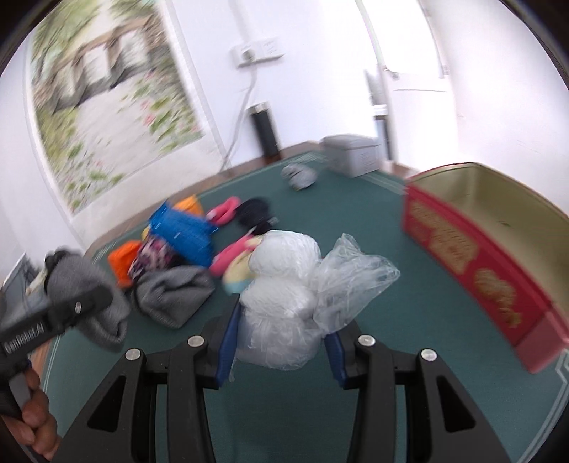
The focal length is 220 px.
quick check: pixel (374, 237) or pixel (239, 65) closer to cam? Pixel (374, 237) is nearer the lens.
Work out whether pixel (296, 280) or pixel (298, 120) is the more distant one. Pixel (298, 120) is the more distant one.
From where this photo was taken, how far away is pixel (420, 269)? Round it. About 7 in from the camera.
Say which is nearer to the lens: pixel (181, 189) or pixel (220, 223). The nearer one is pixel (220, 223).
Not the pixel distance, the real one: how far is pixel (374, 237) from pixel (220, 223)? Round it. I'd say 10 in.
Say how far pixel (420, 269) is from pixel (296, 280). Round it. 6 in or so.
